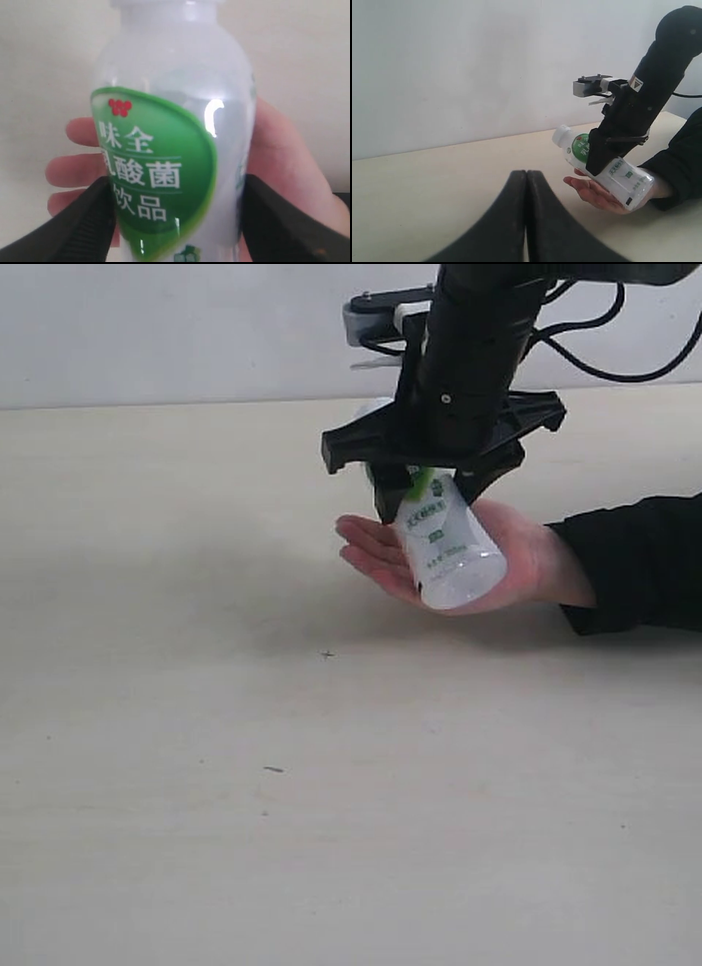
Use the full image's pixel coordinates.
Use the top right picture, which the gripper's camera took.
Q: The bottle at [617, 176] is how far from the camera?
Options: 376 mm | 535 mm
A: 376 mm
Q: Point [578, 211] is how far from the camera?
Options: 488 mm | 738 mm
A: 488 mm
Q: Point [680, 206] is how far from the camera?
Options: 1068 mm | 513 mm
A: 513 mm
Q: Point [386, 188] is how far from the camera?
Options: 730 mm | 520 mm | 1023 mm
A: 520 mm
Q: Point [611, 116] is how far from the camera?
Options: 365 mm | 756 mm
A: 365 mm
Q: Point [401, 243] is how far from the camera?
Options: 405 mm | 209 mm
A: 405 mm
